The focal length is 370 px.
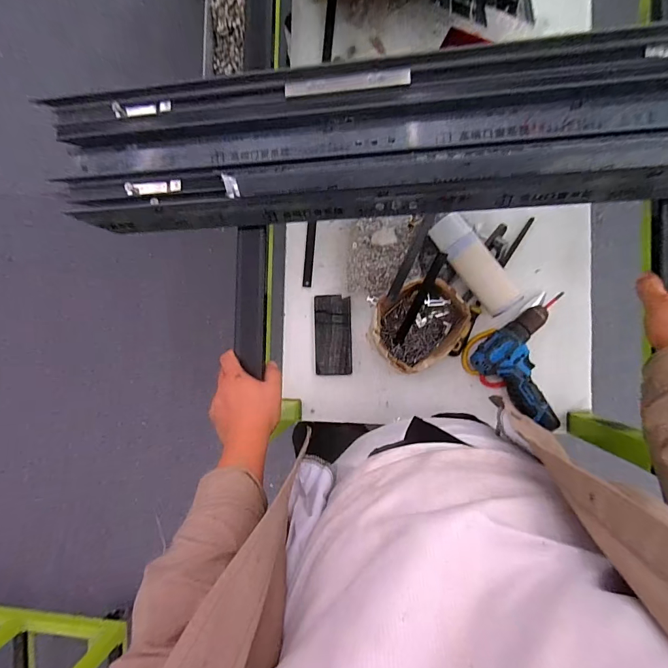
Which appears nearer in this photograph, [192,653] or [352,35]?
[192,653]

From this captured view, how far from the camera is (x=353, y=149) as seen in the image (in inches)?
19.32

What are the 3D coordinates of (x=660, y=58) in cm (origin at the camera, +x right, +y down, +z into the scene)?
(37.1, -31.3, 41.6)

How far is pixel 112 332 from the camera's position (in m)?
1.716

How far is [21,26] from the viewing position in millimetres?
1627

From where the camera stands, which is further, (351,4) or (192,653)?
(351,4)

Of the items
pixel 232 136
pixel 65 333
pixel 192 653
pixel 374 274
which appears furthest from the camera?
pixel 65 333

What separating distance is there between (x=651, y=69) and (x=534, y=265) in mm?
335

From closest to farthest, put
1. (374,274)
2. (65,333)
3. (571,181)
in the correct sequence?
1. (571,181)
2. (374,274)
3. (65,333)

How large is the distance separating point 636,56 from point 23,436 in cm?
211.0

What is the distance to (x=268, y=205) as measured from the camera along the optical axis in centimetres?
49.1

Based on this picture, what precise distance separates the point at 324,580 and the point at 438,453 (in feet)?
0.526

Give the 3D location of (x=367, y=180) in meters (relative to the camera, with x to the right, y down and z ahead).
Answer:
(0.041, -0.189, 0.449)

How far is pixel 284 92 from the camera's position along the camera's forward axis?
1.568ft

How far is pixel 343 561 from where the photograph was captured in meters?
0.290

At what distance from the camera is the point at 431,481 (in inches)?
12.86

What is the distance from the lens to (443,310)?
730 millimetres

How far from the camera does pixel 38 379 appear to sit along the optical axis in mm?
1576

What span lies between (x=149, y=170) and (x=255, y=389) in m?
0.357

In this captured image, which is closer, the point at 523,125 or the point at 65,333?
the point at 523,125

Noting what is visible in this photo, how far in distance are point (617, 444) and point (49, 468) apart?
1941mm

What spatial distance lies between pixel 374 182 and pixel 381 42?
0.519 metres

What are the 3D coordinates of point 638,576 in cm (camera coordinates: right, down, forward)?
(17.0, 13.6, 20.5)
